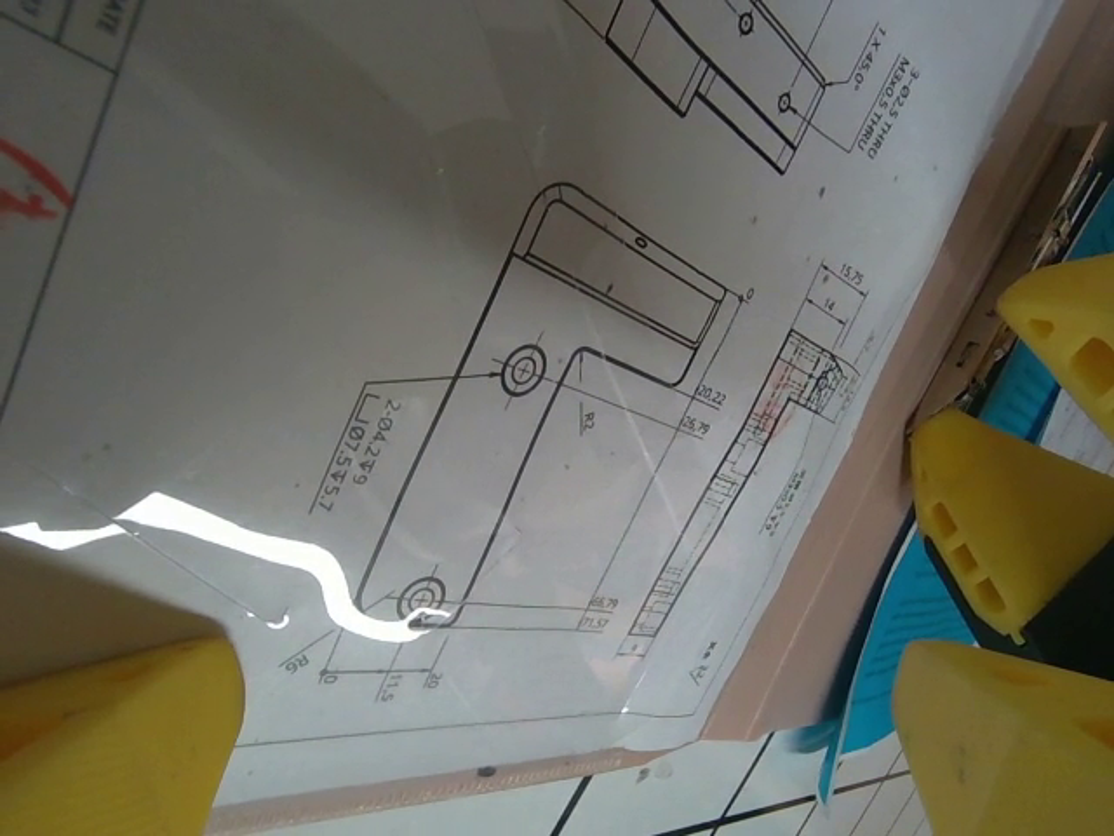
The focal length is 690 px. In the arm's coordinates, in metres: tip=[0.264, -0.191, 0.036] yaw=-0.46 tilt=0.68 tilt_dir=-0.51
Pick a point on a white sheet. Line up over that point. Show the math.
White sheet: at (436, 347)
Going straight down, the gripper lands at: (460, 572)
Gap right in the picture ≈ -0.001 m
Gap up in the picture ≈ 0.040 m
Picture right, in the arm's axes = (cos(yaw), sin(yaw)) = (cos(-0.46), sin(-0.46)) = (0.896, -0.444)
Picture up, in the arm's axes = (-sin(yaw), cos(yaw)) = (0.444, 0.896)
Move = gap right × picture right + gap up × picture up = -0.001 × (0.896, -0.444) + 0.040 × (0.444, 0.896) = (0.017, 0.036) m
Target = tip + move = (0.264, -0.191) + (0.017, 0.036) = (0.281, -0.155) m
Length of the move = √(0.017² + 0.036²) = 0.040 m
Lined up to begin with (within 0.02 m)? 0.040 ≥ 0.02, so no
